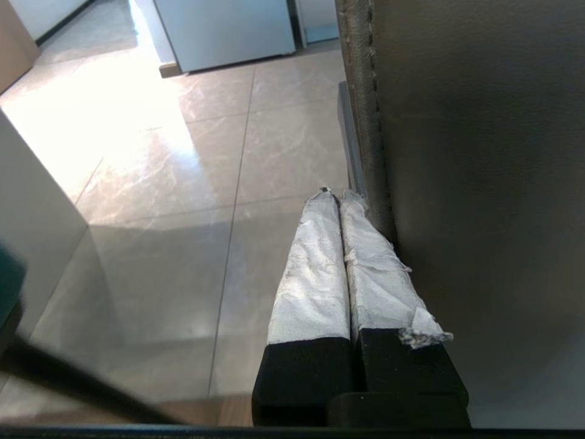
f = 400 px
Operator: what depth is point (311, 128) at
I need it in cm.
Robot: Around 160.8 cm
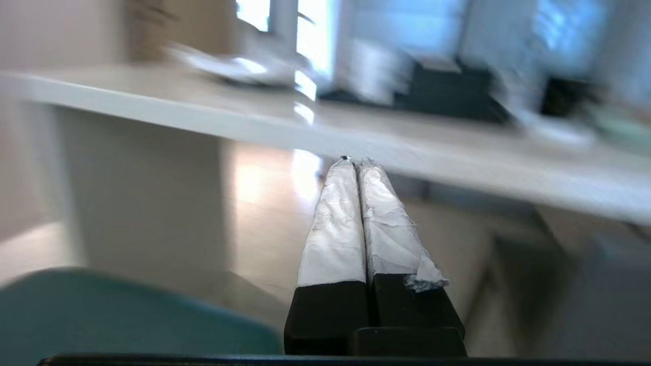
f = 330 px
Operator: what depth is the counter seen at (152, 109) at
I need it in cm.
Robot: Around 49.2 cm
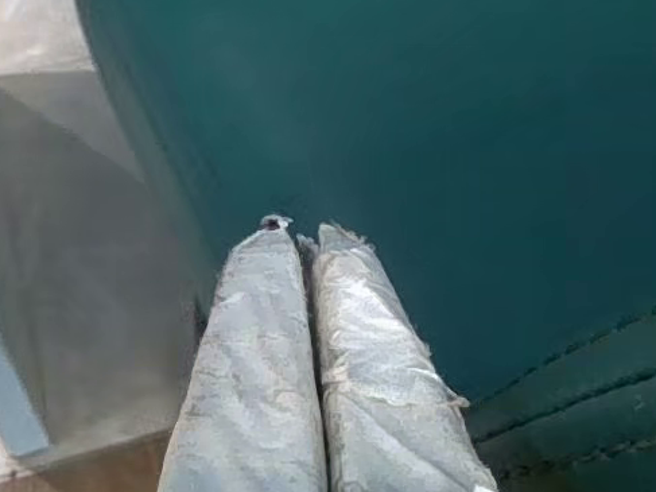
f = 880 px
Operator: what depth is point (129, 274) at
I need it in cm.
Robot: Around 103.3 cm
